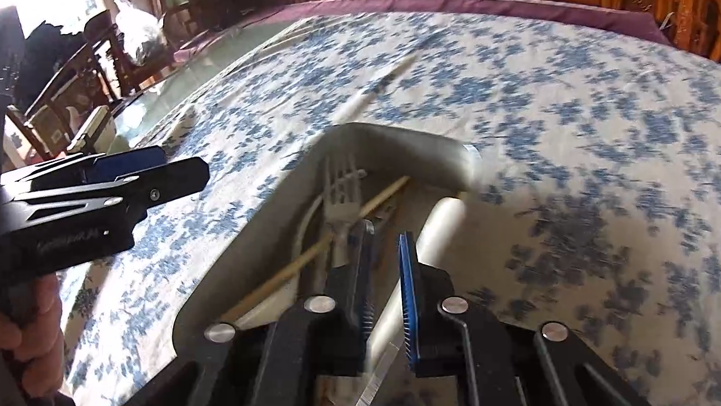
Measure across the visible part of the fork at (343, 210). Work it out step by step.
Real span ≈ 2.8 cm
Endpoints: (324, 210), (359, 210)
Span in the image = 359 - 324 = 35 px
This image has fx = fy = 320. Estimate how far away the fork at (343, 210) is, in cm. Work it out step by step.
Depth = focal length × real span / span in the image = 320 × 2.8 / 35 = 25.6 cm
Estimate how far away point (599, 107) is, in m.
0.30
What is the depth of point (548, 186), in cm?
23.7
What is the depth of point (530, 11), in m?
0.85
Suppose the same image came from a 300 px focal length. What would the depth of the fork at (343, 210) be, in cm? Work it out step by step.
Depth = focal length × real span / span in the image = 300 × 2.8 / 35 = 24.0 cm
